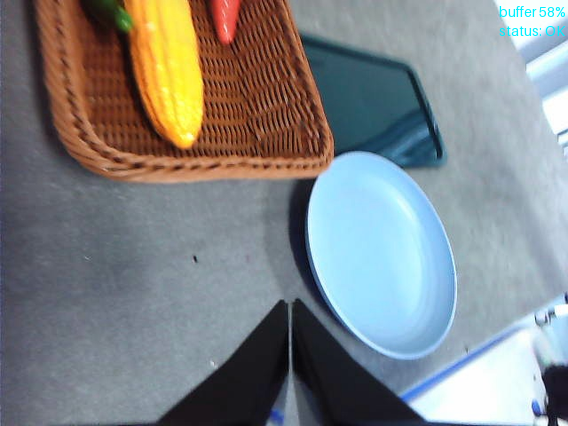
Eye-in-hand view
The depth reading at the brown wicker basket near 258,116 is 13.9in.
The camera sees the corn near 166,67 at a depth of 10.6in.
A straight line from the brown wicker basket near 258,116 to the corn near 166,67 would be 4.0in long.
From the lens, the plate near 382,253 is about 16.4in away.
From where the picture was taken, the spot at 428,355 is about 16.0in away.
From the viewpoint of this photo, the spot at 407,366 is 15.2in away.
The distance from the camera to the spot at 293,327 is 4.1in.
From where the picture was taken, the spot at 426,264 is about 17.7in away.
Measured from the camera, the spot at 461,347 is 17.5in away.
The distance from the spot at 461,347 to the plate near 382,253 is 5.6in.
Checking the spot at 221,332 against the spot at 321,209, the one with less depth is the spot at 221,332.
